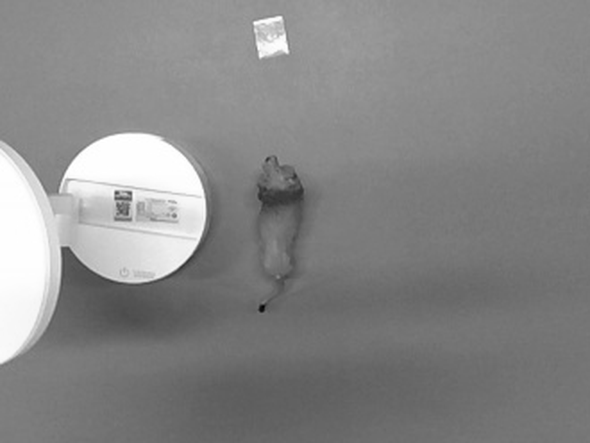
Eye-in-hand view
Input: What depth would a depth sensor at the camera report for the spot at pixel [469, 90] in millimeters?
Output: approx. 552 mm
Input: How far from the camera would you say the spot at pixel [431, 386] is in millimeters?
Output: approx. 578 mm
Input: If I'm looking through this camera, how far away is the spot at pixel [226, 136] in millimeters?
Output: approx. 556 mm
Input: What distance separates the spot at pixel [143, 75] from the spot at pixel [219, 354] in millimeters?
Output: approx. 237 mm
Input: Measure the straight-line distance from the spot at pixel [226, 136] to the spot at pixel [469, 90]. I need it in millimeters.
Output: approx. 195 mm
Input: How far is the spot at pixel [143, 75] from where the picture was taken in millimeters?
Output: approx. 551 mm
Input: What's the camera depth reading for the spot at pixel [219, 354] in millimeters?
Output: approx. 576 mm
